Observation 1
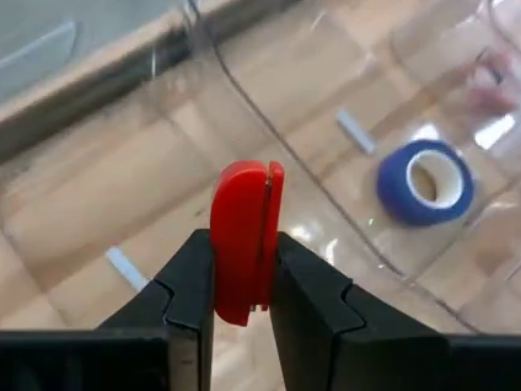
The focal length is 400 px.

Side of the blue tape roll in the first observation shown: right.
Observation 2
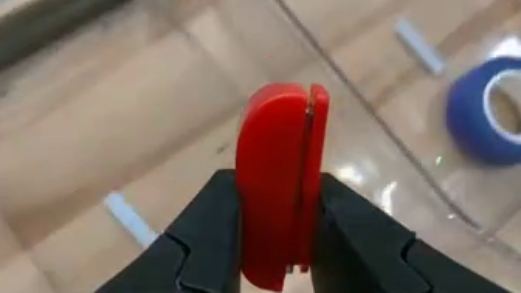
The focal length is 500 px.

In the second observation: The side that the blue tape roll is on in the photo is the right.
